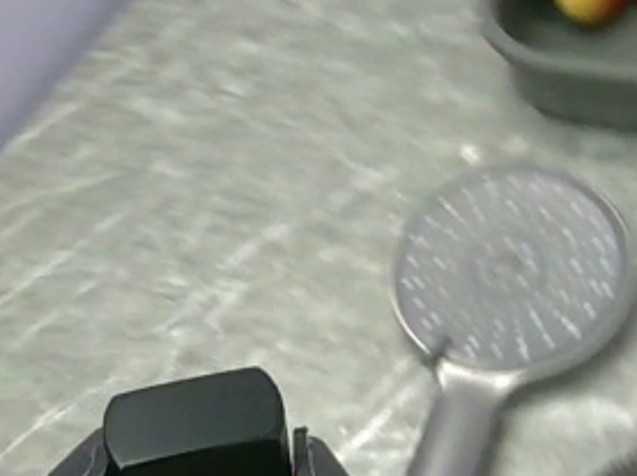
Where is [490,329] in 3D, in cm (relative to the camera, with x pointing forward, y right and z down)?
(44.6, 8.3, 4.5)

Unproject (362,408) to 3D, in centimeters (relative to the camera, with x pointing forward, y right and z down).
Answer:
(46.7, 2.2, 8.9)

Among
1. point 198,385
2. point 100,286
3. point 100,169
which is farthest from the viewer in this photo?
point 100,169

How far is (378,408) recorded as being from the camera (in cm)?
46.5

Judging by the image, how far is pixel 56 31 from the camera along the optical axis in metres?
0.728

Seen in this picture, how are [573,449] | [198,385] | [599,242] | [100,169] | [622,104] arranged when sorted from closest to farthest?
[198,385], [573,449], [599,242], [622,104], [100,169]

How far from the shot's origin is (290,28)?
664 millimetres

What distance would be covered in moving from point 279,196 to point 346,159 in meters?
0.047

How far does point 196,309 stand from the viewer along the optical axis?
0.533 m

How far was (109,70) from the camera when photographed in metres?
0.691

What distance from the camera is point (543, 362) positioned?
43.0 cm

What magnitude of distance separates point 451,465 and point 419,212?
140mm

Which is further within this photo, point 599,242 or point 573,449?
point 599,242

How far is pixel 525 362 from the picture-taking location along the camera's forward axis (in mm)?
432

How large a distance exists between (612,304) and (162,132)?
1.091ft

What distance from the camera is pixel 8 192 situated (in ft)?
2.093

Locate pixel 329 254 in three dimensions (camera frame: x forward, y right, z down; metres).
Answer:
(0.533, 0.006, 0.010)

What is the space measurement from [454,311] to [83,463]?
0.351 m

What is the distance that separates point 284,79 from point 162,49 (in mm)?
113

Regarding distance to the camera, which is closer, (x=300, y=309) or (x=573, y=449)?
(x=573, y=449)

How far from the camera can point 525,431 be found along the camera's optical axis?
0.439m

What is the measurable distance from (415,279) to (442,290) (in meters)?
0.016
